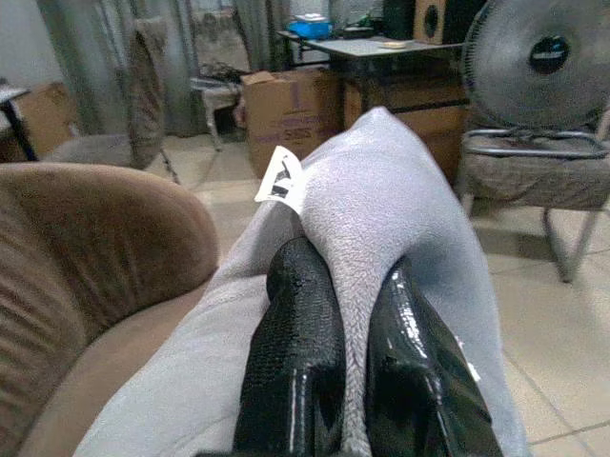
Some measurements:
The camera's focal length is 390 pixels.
pixel (477, 159) distance from lens: 119.6 centimeters
pixel (388, 225) depth estimate: 7.8 centimeters
3D distance between pixel (338, 167) and pixel (97, 352): 74.0 centimeters
pixel (30, 311) distance from viewpoint: 61.1 centimeters
pixel (97, 352) depth: 68.9 centimeters
pixel (477, 159) distance from pixel (388, 225): 124.7 centimeters
pixel (388, 260) depth value: 7.3 centimeters
